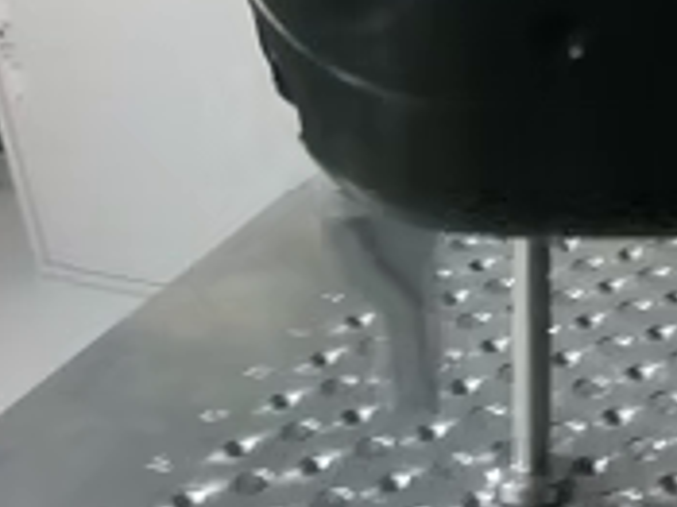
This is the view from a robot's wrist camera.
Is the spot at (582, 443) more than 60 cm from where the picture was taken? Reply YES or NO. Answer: NO.
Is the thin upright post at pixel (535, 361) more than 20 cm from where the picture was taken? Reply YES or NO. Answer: YES.
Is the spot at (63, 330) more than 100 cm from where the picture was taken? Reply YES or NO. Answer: YES.
